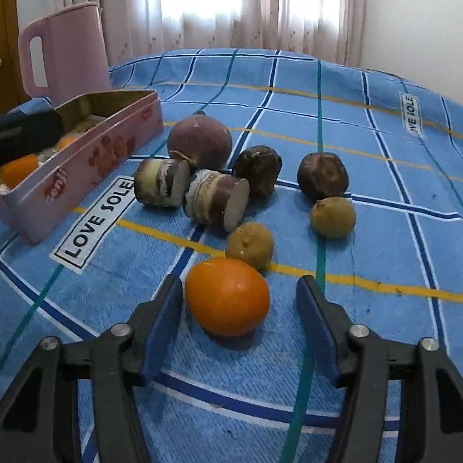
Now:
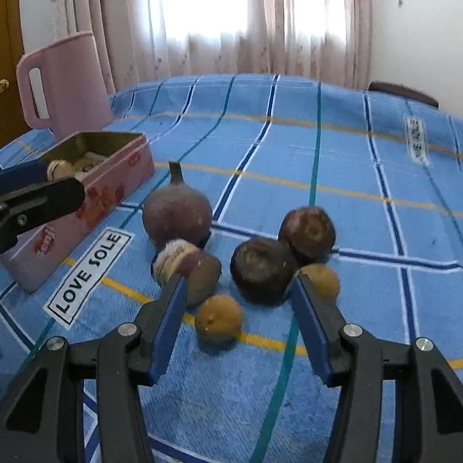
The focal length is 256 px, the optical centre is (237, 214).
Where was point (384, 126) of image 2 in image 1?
[381, 101]
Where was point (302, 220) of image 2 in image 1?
[319, 162]
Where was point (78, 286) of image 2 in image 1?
[90, 230]
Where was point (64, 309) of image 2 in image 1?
[74, 254]
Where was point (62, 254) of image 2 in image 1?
[72, 201]
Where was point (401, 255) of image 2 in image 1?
[407, 203]
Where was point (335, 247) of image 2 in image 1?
[347, 191]
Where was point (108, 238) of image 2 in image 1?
[121, 185]
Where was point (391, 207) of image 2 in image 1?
[393, 165]
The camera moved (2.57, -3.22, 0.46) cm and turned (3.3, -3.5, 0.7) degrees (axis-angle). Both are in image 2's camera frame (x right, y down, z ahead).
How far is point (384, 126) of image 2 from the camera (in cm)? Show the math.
Match in image 1: (381, 101)
Lens distortion: too large to triangulate
Depth ≈ 31.8 cm
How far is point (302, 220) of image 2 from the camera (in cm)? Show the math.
Match in image 1: (319, 162)
Lens distortion: small
Without the rotation = (319, 162) rotated by (-3.3, 3.5, -0.7) degrees = (335, 175)
Disparity in y = 175 − 220 = -45 px
Pixels from centre = 175 − 214 = -39 px
Depth = (focal length × move down − pixels from centre × move ahead) ÷ disparity = (256 × (-3.22) − (-39) × 0.46) ÷ (-45) = (-824.32 − (-17.94)) ÷ (-45) = -806.38 ÷ (-45) = 17.9 cm
